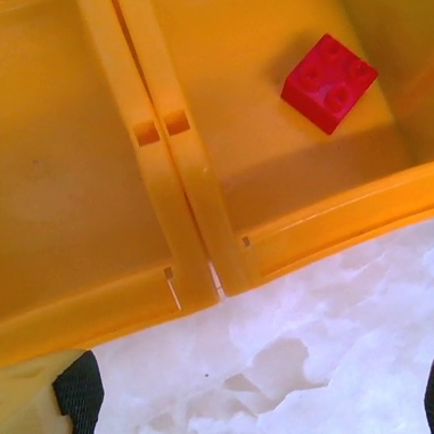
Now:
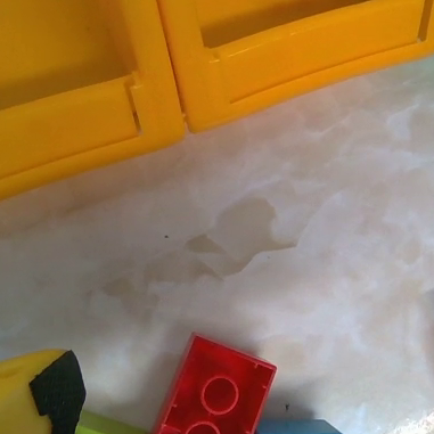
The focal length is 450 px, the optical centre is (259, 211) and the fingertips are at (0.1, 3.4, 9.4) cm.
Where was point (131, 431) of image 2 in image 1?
out of view
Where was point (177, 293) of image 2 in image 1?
[214, 429]
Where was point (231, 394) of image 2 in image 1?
out of view
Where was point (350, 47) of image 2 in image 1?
[381, 213]
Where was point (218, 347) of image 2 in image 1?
out of view
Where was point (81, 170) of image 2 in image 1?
[127, 335]
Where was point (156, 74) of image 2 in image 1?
[191, 264]
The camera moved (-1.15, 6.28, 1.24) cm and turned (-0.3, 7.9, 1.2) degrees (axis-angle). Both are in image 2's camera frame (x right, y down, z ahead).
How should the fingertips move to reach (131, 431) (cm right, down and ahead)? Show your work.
Same point in image 1: out of view, so can't triangulate
Depth by eye ≈ 16.1 cm
Right of the camera = (x - centre x) · depth / focal length = (131 - 259) · 16.1 / 450 = -4.6 cm
Down from the camera = (y - centre y) · depth / focal length = (431 - 211) · 16.1 / 450 = 7.9 cm
From the fingertips = (right, down, depth) - fingertips = (-4.6, 7.9, 16.1) - (0.1, 3.4, 9.4) = (-4.7, 4.5, 6.7) cm
If I closed now, would that point be between the fingertips? no
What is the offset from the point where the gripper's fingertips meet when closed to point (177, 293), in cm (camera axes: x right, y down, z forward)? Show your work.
Same point in image 1: (214, 429)
Lens distortion: small
Without the rotation = (214, 429) rotated by (0.3, -7.9, -1.2) degrees = (155, 433)
Disparity in y = 433 - 293 = 140 px
Pixels from centre = 433 - 211 = 222 px
Depth = (focal length · move down - pixels from centre · move ahead) / disparity = (450 · 6.28 - 222 · 1.24) / 140 = (2826 - 275.28) / 140 = 2550.72 / 140 = 18.2 cm
Right of the camera = (x - centre x) · depth / focal length = (177 - 259) · 18.2 / 450 = -3.3 cm
Down from the camera = (y - centre y) · depth / focal length = (293 - 211) · 18.2 / 450 = 3.3 cm
From the fingertips = (right, down, depth) - fingertips = (-3.3, 3.3, 18.2) - (0.1, 3.4, 9.4) = (-3.4, -0.1, 8.8) cm
If I closed now, would that point be between the fingertips? no
